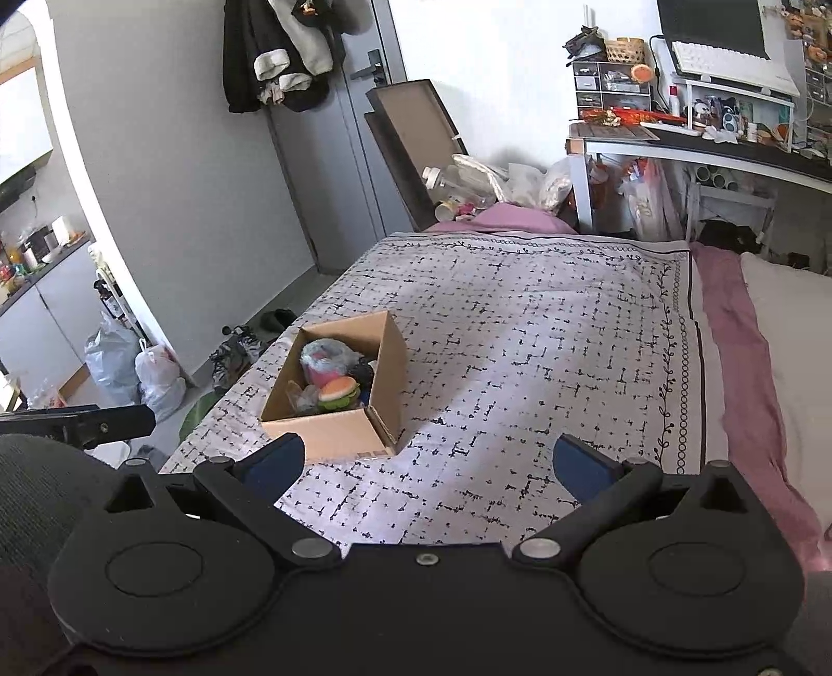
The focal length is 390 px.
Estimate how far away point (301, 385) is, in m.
0.571
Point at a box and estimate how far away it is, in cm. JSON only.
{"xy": [362, 432], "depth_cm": 44.7}
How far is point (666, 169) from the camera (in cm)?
91.8
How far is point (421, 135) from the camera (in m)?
1.129
